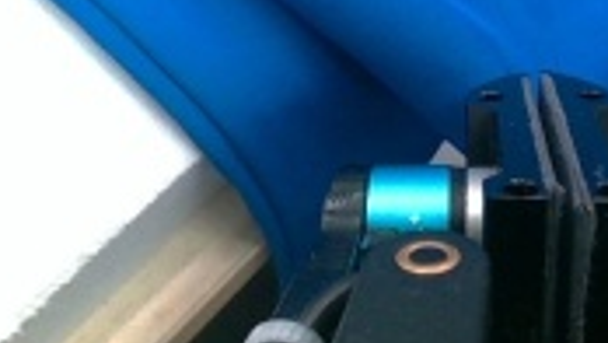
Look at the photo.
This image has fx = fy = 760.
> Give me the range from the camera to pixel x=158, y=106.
Looks like 6 inches.
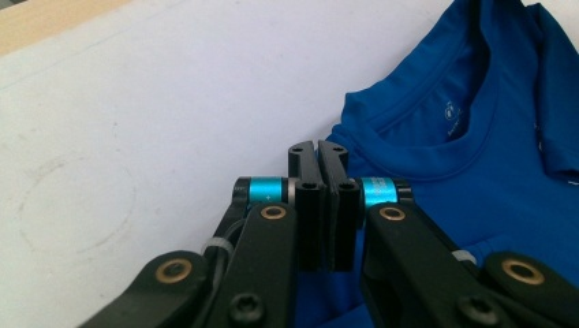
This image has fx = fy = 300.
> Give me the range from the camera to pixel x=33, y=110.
Looks like 7 inches.
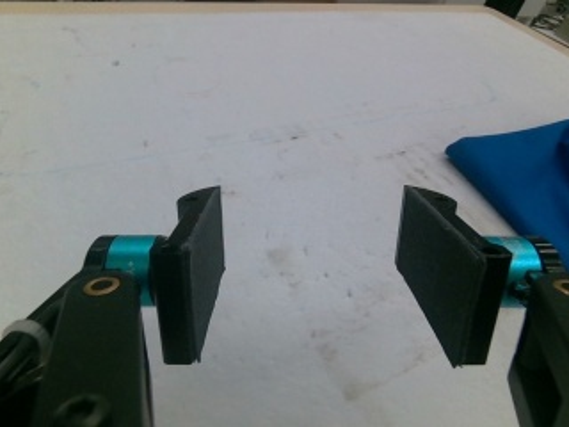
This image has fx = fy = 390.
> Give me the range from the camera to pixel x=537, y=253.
Looks like 3 inches.
